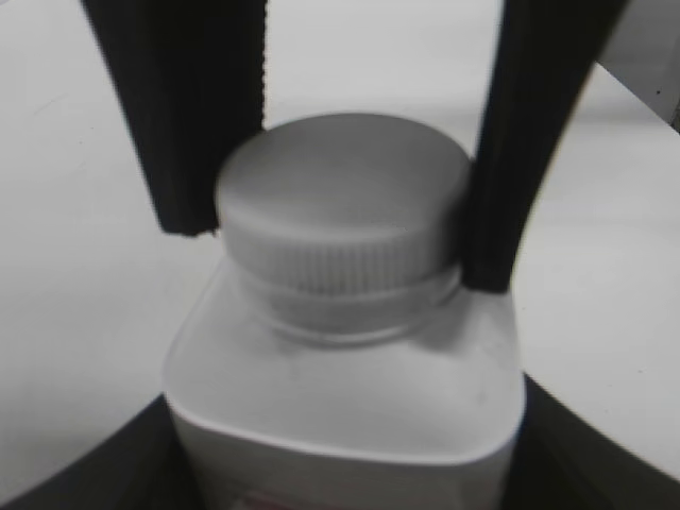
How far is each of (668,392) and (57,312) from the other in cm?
21.4

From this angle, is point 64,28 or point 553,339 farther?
point 64,28

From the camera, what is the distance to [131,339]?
185 mm

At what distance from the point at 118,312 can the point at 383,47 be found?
0.29m

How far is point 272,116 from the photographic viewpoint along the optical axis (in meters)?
0.31

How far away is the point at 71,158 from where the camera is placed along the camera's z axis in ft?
0.89

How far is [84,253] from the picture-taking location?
8.59 inches

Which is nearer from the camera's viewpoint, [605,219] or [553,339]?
[553,339]

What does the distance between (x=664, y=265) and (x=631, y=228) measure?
0.078ft

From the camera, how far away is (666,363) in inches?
7.18

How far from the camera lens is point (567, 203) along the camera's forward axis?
0.824 feet

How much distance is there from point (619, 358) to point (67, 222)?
0.749ft

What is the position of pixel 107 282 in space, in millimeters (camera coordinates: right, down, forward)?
(-91, 17, 206)

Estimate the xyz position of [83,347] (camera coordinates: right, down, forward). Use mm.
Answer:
(-89, 38, 182)

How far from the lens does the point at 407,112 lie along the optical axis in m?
0.32

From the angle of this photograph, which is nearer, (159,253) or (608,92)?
(159,253)

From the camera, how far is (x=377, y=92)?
338 millimetres
